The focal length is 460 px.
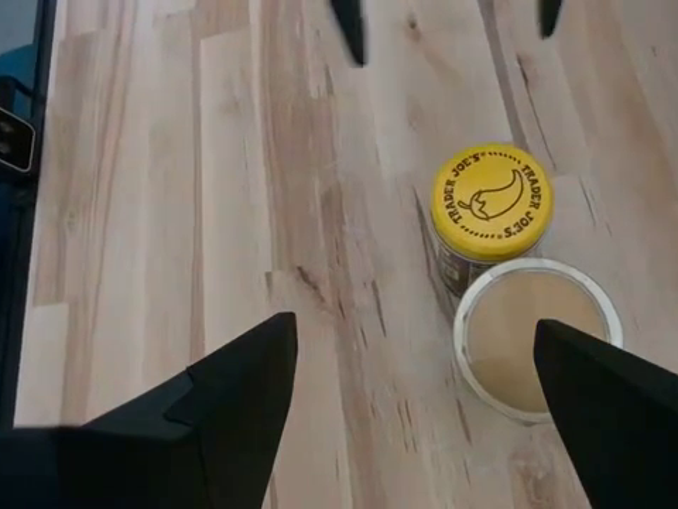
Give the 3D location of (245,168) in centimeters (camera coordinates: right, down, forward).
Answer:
(-6.8, -6.2, 34.0)

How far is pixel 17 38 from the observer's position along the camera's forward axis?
501mm

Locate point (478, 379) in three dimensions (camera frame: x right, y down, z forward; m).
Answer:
(0.049, 0.044, 0.157)

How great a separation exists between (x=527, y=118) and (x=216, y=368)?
28.6 centimetres

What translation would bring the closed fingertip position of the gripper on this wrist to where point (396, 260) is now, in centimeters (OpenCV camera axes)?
(1.7, -1.5, 18.4)

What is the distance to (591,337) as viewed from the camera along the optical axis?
0.295 ft

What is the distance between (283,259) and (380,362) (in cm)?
9.5

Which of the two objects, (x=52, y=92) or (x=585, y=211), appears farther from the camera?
(x=52, y=92)

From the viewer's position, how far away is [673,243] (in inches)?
9.96

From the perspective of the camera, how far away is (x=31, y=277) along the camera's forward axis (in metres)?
0.357

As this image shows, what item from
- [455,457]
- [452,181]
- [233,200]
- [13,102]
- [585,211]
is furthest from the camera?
[13,102]

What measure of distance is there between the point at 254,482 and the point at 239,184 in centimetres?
27.7

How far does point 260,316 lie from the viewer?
0.996ft

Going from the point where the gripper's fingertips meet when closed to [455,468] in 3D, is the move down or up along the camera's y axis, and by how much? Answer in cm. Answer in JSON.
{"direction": "down", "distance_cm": 10.0}

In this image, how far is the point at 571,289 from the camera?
0.522ft

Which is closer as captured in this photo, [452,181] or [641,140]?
[452,181]

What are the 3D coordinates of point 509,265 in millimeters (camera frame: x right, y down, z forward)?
(63, 4, 165)

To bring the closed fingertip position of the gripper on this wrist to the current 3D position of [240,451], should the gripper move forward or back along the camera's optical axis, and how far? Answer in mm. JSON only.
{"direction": "back", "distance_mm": 34}

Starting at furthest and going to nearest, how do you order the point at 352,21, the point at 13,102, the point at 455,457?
the point at 13,102 → the point at 455,457 → the point at 352,21

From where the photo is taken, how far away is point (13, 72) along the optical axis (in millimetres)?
427

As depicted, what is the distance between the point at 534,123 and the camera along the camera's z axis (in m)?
0.295

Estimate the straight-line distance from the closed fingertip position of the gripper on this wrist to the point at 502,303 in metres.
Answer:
0.069

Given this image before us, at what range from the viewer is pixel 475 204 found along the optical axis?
17.7 cm

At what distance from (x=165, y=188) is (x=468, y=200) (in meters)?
0.251

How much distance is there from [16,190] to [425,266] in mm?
325

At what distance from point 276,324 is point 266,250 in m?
0.220
